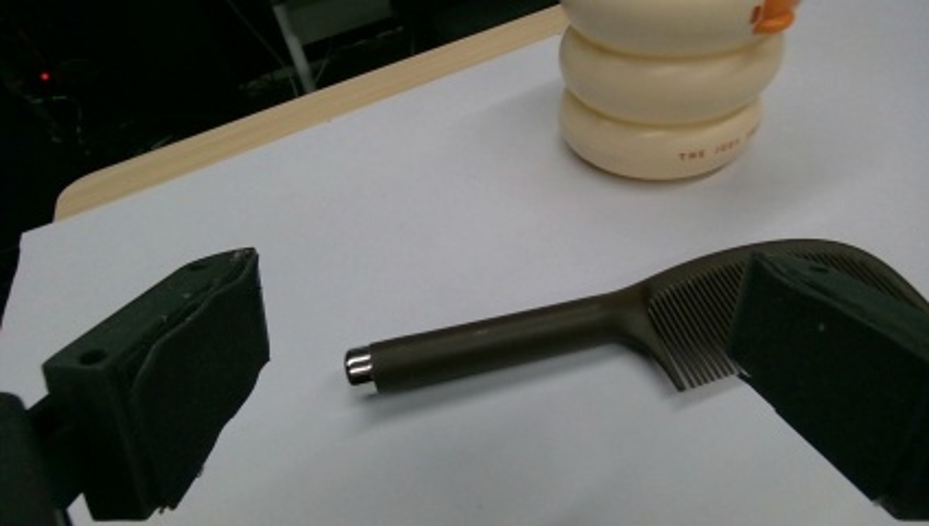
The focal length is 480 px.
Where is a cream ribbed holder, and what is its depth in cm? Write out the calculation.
Location: (669, 60)
Endpoints: (566, 89), (763, 89)
Size in pixels = 763 - 566 = 197 px
Physical size ≈ 8.8 cm
Depth = focal length * physical size / size in pixels = 480 * 8.8 / 197 = 21.4 cm
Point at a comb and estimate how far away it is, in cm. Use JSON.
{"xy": [667, 316], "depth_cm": 18.0}
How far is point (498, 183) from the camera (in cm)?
26.1
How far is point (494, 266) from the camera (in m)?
0.218
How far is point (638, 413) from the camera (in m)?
0.163
